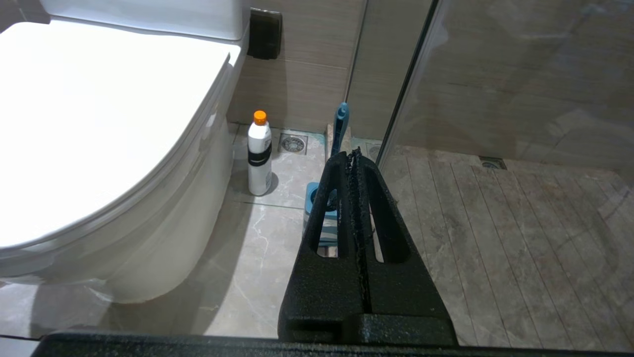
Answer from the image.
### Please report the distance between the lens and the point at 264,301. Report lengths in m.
0.698

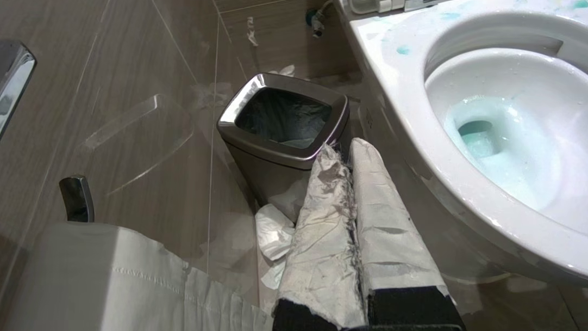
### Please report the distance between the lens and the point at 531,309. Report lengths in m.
0.602

